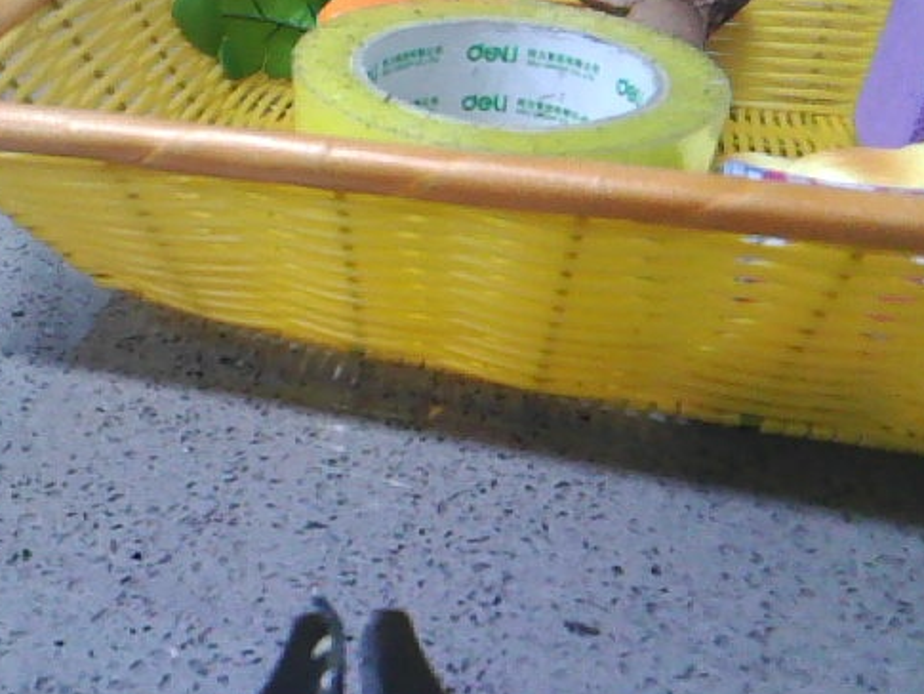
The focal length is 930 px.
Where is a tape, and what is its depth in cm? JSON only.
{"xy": [513, 84], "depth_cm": 28.7}
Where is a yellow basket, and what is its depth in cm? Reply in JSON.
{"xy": [357, 273], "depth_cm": 20.1}
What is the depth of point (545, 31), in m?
0.277
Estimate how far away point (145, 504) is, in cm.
19.8
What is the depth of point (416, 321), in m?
0.211
